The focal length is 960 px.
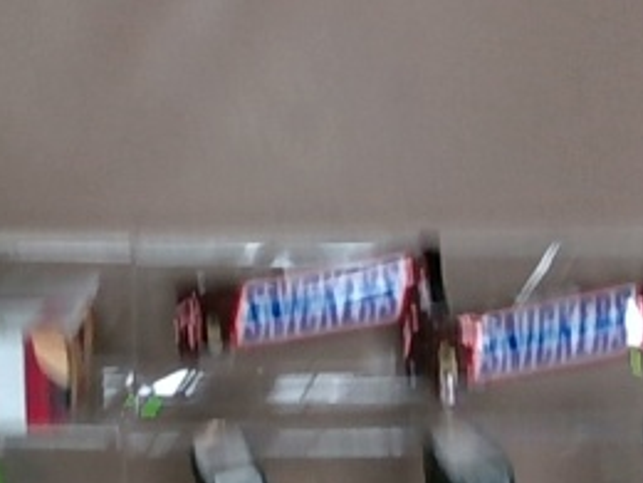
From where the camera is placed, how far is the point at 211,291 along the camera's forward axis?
0.48 metres

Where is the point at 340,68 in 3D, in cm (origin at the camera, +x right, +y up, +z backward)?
(0.9, 9.5, -52.3)

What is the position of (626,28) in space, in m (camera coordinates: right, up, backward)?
(0.170, 0.120, -0.545)

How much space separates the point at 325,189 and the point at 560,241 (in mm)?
135

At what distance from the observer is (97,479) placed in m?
0.52

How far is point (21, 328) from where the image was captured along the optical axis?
0.41 m

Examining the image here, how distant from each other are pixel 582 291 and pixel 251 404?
19.6 cm

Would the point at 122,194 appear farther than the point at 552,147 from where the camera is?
No

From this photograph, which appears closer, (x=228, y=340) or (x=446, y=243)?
(x=228, y=340)

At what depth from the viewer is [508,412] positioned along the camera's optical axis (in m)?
0.55

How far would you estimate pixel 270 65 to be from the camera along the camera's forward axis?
1.698 ft

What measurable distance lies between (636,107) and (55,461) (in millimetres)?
377

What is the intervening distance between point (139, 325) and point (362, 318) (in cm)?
12.2

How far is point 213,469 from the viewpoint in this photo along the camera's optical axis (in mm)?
406

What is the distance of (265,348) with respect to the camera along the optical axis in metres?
0.52

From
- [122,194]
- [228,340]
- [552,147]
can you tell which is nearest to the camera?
[228,340]

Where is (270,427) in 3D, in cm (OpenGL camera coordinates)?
(-2.9, -10.1, -52.5)

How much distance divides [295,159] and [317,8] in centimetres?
8.4

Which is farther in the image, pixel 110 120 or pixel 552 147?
pixel 552 147

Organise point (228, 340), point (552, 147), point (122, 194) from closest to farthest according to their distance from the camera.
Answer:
point (228, 340)
point (122, 194)
point (552, 147)

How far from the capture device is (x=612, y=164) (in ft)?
1.80

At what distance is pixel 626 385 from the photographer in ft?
1.82

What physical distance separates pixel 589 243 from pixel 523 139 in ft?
0.23
